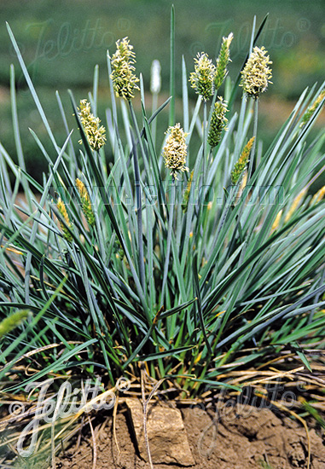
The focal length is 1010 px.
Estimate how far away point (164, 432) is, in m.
0.51
